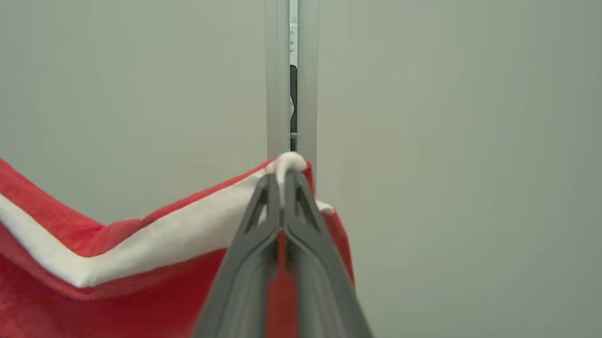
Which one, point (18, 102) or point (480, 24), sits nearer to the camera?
point (480, 24)

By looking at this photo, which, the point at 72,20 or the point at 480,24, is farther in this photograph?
the point at 72,20

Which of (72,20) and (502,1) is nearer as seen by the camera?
(502,1)

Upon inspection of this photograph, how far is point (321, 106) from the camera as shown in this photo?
52.2cm

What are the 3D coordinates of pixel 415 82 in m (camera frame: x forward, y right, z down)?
(0.502, 0.167, -0.127)

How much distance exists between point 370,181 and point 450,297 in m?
0.22

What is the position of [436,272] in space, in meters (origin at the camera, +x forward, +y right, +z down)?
(0.543, 0.209, 0.159)

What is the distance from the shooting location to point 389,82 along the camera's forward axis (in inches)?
19.91

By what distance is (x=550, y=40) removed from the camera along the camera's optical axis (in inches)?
18.57

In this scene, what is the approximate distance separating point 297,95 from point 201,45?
17.2 cm

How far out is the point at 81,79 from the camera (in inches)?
21.36

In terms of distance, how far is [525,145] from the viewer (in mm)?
501

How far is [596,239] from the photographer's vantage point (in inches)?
19.95

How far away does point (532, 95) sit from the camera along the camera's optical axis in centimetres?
48.8

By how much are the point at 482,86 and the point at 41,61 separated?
2.381 ft

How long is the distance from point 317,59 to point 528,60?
0.952 ft

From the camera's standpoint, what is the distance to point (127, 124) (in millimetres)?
550

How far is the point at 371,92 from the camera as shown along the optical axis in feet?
1.68

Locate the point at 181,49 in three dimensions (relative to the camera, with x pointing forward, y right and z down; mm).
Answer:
(514, -191, -192)

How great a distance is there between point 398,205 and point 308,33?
298mm

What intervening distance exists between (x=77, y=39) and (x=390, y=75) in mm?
522
